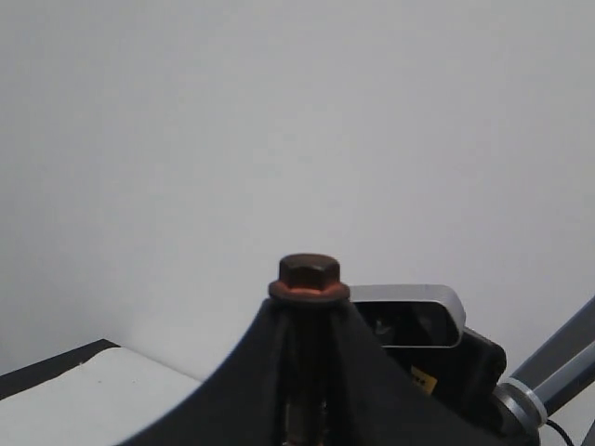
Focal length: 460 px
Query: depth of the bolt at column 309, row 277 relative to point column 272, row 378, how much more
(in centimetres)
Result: 2.7 cm
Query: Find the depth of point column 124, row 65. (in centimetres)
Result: 74.4 cm
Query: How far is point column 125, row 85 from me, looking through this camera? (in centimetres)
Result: 75.1 cm
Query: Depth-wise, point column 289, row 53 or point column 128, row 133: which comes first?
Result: Point column 289, row 53
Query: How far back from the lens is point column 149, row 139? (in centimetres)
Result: 75.9 cm
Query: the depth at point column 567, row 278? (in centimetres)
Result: 58.6 cm
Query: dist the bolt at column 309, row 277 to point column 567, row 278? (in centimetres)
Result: 59.2 cm
